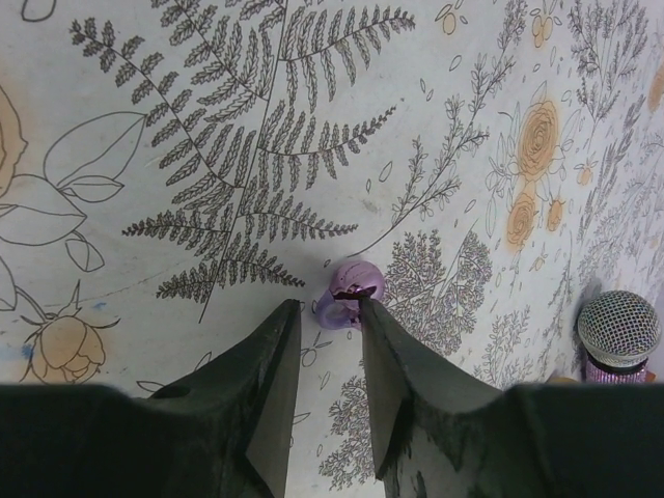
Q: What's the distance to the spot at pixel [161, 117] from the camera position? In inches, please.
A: I'd say 4.3 inches.
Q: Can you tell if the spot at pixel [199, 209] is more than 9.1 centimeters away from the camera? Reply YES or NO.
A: YES.
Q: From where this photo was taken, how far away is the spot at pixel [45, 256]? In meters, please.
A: I'd say 0.100 meters.
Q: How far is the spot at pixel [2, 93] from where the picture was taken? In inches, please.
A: 3.5 inches from the camera.
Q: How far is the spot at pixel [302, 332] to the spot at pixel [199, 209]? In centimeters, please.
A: It comes to 6.0 centimeters.
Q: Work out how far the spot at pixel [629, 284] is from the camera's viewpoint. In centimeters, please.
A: 40.0 centimeters from the camera.
